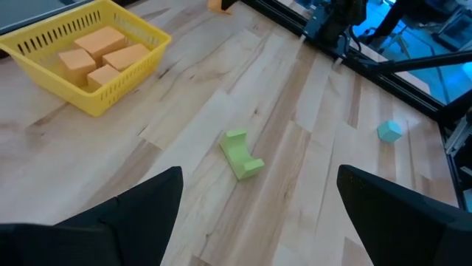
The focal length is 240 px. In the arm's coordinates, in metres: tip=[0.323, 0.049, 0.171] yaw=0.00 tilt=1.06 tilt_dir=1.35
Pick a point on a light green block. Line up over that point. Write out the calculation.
Light green block: pixel (242, 154)
Where the gripper would land: (183, 257)
Gap right in the picture ≈ 0.059 m
Gap up in the picture ≈ 0.130 m
Picture right, in the arm's axes = (cos(yaw), sin(yaw)) = (cos(0.00), sin(0.00)) = (1.000, 0.000)
Picture up, in the arm's axes = (-sin(yaw), cos(yaw)) = (0.000, 1.000)
Move = gap right × picture right + gap up × picture up = 0.059 × (1.000, 0.000) + 0.130 × (0.000, 1.000) = (0.059, 0.130) m
Goal = tip + move = (0.323, 0.049) + (0.059, 0.130) = (0.382, 0.179) m
Length of the move = √(0.059² + 0.130²) = 0.143 m
Lined up before the move (within 0.02 m)? 0.143 ≥ 0.02, so no
